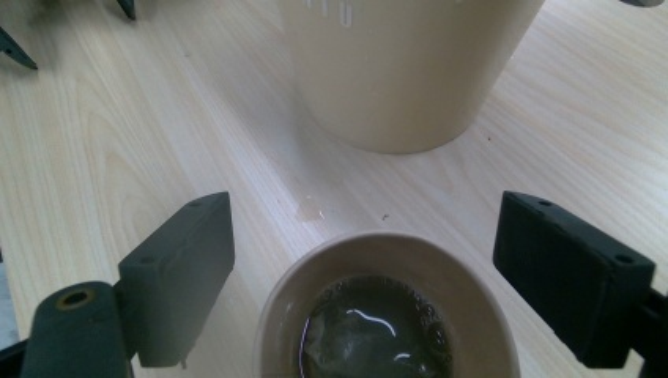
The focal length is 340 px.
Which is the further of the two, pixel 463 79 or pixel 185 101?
pixel 185 101

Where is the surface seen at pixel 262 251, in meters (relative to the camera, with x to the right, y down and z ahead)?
(-0.040, 0.035, 0.194)

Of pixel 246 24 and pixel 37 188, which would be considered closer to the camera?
pixel 37 188

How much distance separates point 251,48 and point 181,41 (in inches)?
2.29

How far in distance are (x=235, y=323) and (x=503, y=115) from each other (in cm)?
21.6

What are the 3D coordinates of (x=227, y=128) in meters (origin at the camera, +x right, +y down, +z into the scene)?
(-0.072, -0.041, 0.235)

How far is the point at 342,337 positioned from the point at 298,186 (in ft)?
0.333

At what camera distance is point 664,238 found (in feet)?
0.640

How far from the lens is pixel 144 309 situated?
0.209 ft

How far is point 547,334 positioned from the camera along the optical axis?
172mm

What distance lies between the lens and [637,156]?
221 mm

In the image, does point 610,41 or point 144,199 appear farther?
point 610,41

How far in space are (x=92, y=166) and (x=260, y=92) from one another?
0.121m

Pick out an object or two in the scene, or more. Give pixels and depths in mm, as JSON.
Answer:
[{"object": "paper cup", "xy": [386, 309], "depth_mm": 140}]

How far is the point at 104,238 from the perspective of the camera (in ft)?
0.649

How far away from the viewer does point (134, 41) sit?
0.277 m

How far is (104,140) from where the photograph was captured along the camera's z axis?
23.0cm

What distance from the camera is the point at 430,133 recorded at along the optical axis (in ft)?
0.680
